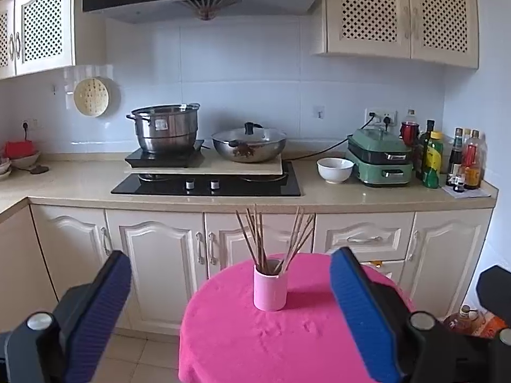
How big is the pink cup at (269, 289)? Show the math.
Actual size ≈ 7.7 cm
Edges: (253, 289), (287, 289)
Size in the image = 287 - 253 = 34 px
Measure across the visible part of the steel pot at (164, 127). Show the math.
Actual size ≈ 25.4 cm
Edges: (135, 130), (197, 127)
Size in the image = sqrt((197 - 135)^2 + (130 - 127)^2) = 62 px
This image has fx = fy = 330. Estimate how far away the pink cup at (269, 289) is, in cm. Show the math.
Depth = focal length * actual size / size in the image = 330 * 7.7 / 34 = 74.7 cm
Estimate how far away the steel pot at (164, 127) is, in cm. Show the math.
Depth = focal length * actual size / size in the image = 330 * 25.4 / 62 = 135.2 cm
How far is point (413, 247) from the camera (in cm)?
112.8
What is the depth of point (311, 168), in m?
1.49
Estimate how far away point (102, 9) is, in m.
1.07
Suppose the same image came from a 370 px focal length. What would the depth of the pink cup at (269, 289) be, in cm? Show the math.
Depth = focal length * actual size / size in the image = 370 * 7.7 / 34 = 83.8 cm
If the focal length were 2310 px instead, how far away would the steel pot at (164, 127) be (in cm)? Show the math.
Depth = focal length * actual size / size in the image = 2310 * 25.4 / 62 = 946.4 cm
